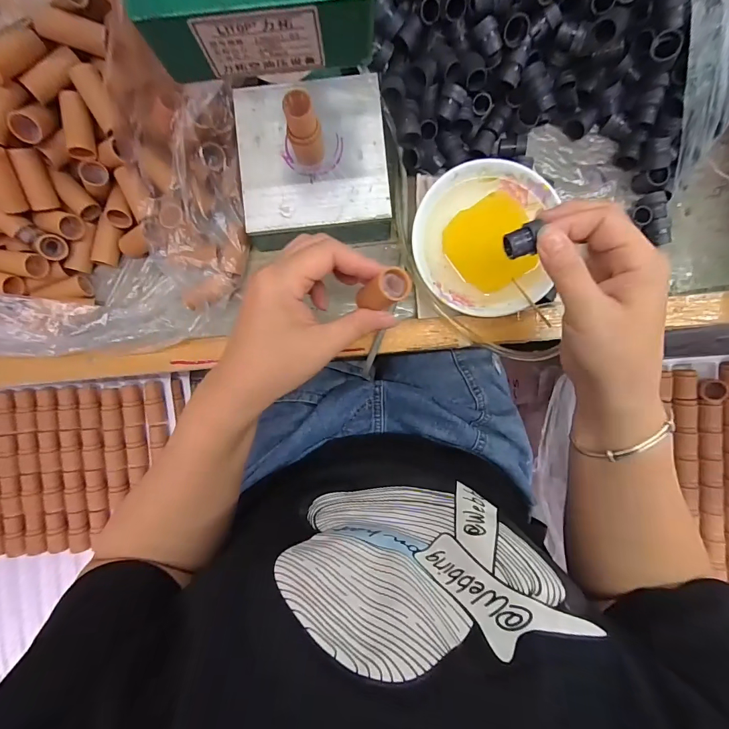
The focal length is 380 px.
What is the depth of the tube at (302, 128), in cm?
28.5
